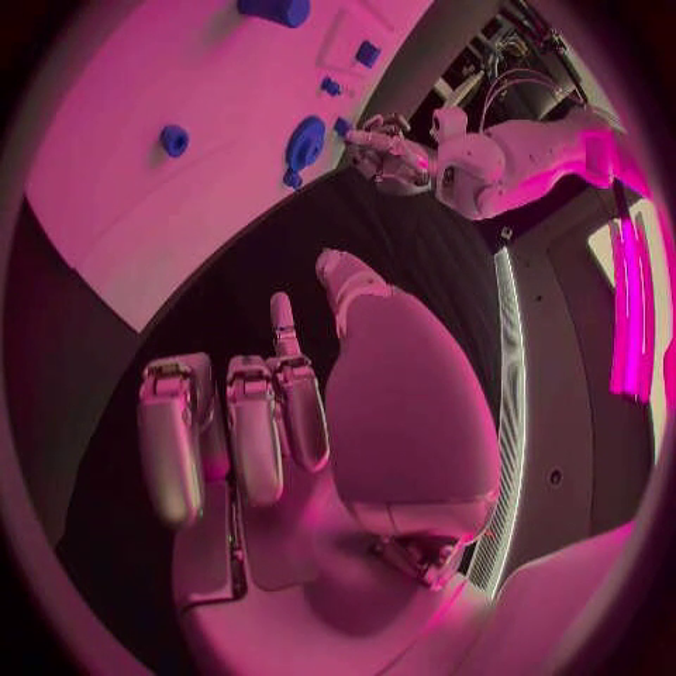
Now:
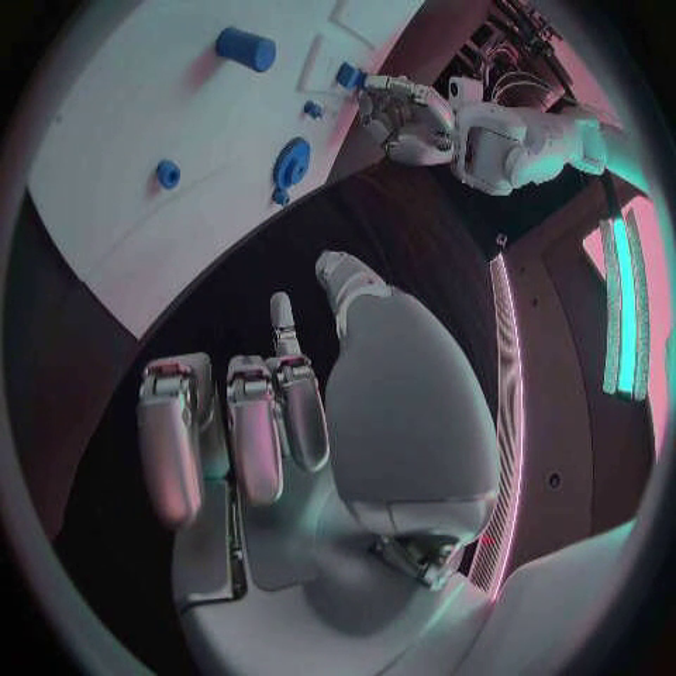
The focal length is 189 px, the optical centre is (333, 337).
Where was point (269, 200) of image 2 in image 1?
[280, 182]
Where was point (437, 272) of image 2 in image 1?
[442, 265]
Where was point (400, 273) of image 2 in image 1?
[407, 265]
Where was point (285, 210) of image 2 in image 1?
[296, 193]
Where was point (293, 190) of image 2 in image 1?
[305, 173]
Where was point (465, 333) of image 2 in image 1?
[470, 327]
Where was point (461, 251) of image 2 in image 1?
[466, 244]
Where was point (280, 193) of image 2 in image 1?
[292, 175]
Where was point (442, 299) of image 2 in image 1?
[448, 292]
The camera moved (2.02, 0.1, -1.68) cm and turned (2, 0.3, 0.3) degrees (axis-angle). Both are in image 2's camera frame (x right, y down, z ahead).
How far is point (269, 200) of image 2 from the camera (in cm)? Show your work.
Same point in image 1: (280, 182)
Lens distortion: too large to triangulate
Estimated depth ~ 23.4 cm
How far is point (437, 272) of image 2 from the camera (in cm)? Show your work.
Same point in image 1: (442, 265)
Lens distortion: too large to triangulate
Estimated depth ~ 112.8 cm
